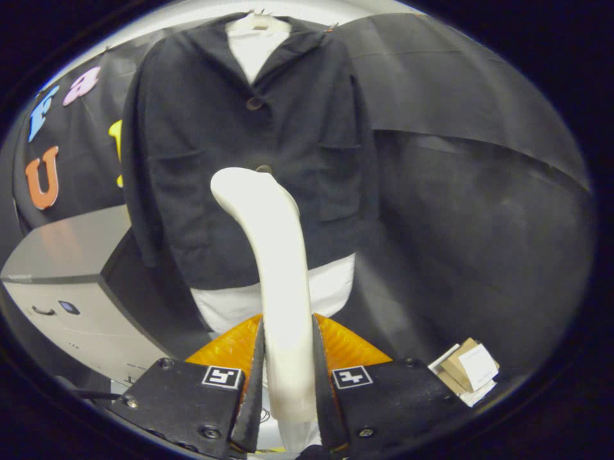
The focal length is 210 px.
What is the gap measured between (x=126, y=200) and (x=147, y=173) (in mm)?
59

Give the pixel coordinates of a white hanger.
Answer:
(258, 22)

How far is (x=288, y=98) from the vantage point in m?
0.25

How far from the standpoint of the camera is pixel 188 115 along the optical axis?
20.0 cm

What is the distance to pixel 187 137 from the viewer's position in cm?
21.3

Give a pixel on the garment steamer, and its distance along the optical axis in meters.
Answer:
(275, 256), 0.123 meters

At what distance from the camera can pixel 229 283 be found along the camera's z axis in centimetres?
30.6

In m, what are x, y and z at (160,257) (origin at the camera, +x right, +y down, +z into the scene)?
(-0.263, 0.055, 0.299)

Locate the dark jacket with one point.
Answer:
[249,160]

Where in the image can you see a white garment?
(236,305)

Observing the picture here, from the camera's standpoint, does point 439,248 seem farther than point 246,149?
Yes

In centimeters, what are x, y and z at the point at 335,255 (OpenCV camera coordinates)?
(5.3, 5.4, 37.4)

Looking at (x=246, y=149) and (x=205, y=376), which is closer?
(x=205, y=376)

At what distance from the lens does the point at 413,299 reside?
65.1cm

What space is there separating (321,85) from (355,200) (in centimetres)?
24.3

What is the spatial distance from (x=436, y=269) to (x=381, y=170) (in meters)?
0.41

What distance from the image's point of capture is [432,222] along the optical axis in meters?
0.53

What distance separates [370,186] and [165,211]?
36.5cm

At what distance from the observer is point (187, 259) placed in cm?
27.1

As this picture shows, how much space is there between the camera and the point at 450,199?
45.5 centimetres

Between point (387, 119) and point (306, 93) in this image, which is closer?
point (306, 93)
